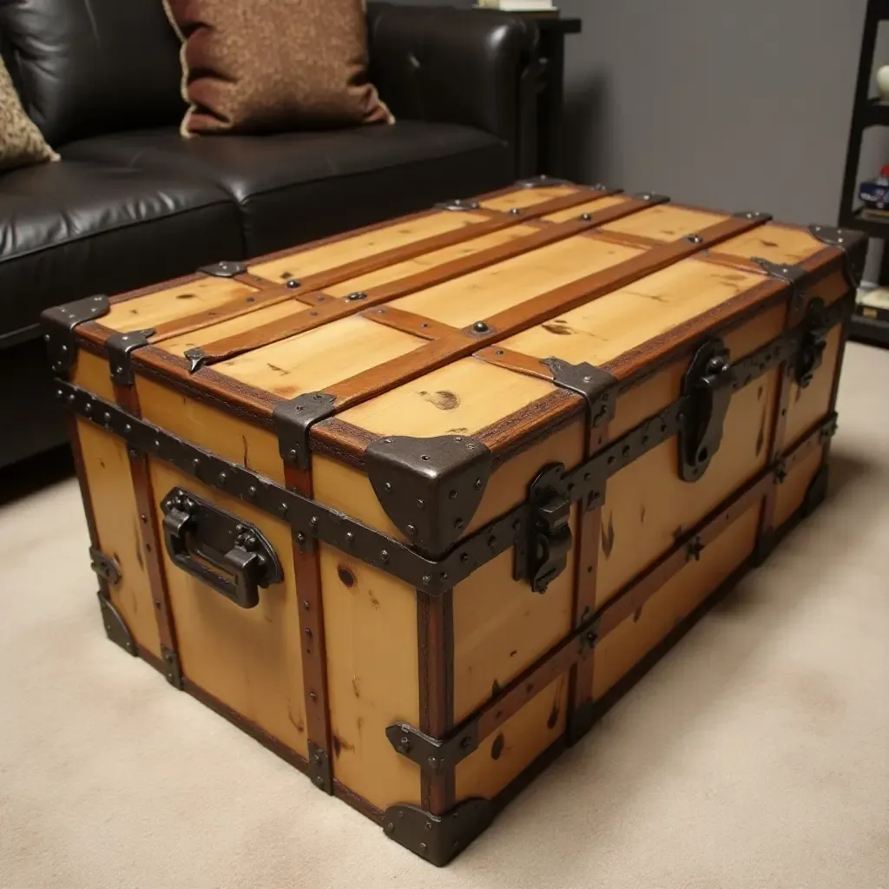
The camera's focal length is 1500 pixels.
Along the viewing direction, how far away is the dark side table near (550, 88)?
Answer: 301.8 centimetres
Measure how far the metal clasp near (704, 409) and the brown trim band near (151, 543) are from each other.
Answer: 63.7 centimetres
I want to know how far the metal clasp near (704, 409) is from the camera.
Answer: 167.9 centimetres
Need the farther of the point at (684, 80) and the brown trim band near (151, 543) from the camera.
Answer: the point at (684, 80)
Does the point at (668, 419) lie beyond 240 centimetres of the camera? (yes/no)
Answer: no
